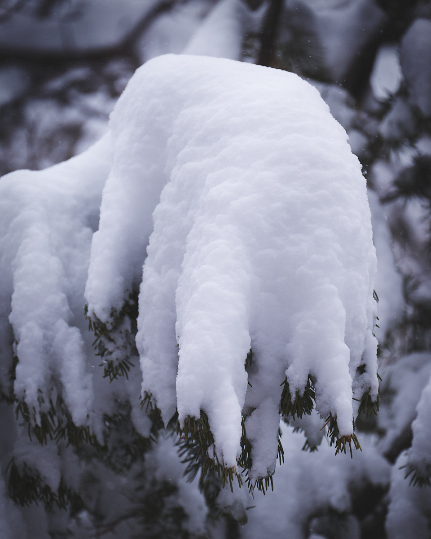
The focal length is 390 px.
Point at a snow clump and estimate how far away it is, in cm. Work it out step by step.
Position in the image: (237, 249)
Edges: (195, 58), (272, 469)
Size in pixels = sqrt((272 - 195)^2 + (469 - 58)^2) = 418 px
Actual size ≈ 52.0 cm
Depth = focal length * actual size / size in pixels = 390 * 52.0 / 418 = 48.5 cm
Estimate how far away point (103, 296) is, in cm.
60.9
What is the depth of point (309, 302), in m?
0.438
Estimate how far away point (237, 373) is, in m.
0.419
